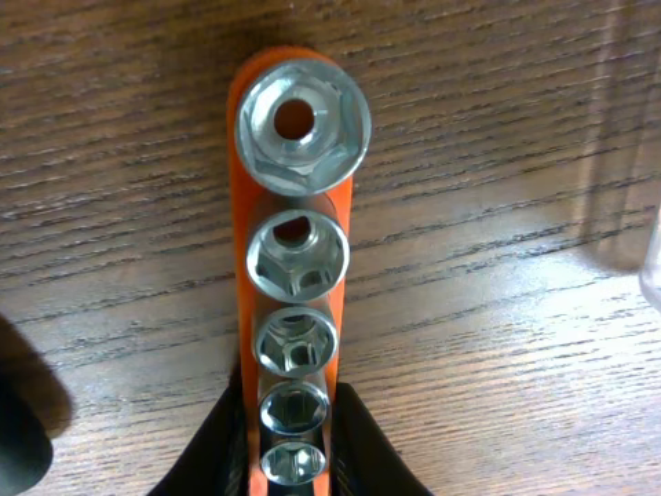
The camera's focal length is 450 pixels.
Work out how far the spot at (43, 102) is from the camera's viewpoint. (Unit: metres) Around 0.067 m.
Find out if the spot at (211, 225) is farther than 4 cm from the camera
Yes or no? yes
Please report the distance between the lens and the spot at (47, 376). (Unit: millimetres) 88 mm from the camera.
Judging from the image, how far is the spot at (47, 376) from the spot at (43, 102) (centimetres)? The distance is about 5.6 cm.
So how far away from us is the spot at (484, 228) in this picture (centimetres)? Approximately 8.7 cm.
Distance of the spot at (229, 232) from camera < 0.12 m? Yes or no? yes
